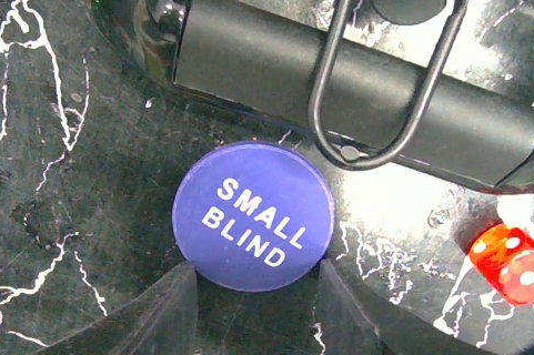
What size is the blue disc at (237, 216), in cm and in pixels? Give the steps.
Actual size ≈ 4.4 cm
Endpoints: (172, 216), (333, 216)
Size in the image = 333 - 172 = 161 px
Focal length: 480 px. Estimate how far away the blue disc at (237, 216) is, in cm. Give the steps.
Depth = focal length · actual size / size in the image = 480 · 4.4 / 161 = 13.1 cm
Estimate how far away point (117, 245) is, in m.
0.149
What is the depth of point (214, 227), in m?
0.131
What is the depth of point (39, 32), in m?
0.125
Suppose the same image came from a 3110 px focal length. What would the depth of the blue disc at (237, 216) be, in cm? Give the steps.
Depth = focal length · actual size / size in the image = 3110 · 4.4 / 161 = 85.0 cm
